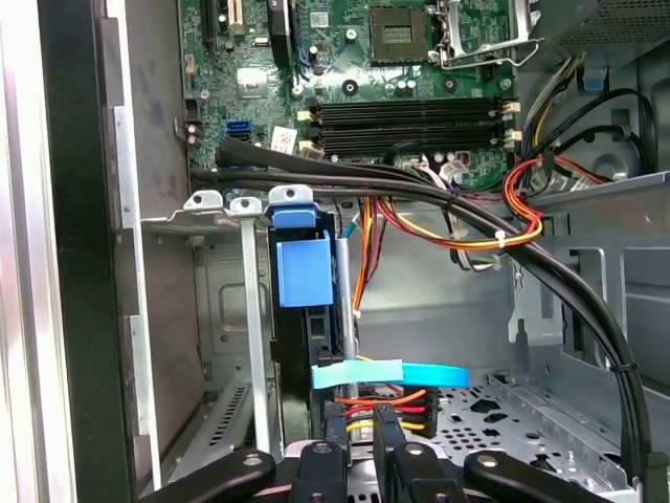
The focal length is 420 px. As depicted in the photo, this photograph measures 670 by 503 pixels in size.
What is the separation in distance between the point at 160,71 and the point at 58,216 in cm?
15.1

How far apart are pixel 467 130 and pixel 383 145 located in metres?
0.064

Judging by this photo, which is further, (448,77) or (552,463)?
(448,77)

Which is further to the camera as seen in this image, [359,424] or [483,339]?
[483,339]

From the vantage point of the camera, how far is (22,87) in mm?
308

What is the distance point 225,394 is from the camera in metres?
0.284

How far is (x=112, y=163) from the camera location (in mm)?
146

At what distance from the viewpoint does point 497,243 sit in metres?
0.225

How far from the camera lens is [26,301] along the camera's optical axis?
0.310m

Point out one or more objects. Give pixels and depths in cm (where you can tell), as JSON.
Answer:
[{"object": "disk", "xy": [305, 275], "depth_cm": 16.4}, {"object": "blue ribbon cable", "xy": [389, 373]}]

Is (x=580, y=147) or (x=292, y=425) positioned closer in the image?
(x=292, y=425)

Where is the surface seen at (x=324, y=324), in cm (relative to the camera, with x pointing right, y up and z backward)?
(-0.5, -2.8, -17.1)

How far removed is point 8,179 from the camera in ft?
1.008

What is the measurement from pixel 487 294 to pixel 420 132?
5.45 inches

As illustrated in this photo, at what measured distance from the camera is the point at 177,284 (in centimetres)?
26.8

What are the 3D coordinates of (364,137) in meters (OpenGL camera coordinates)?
(0.021, 0.086, -0.300)

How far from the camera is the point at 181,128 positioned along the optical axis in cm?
28.8

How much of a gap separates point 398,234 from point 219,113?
16.1 centimetres
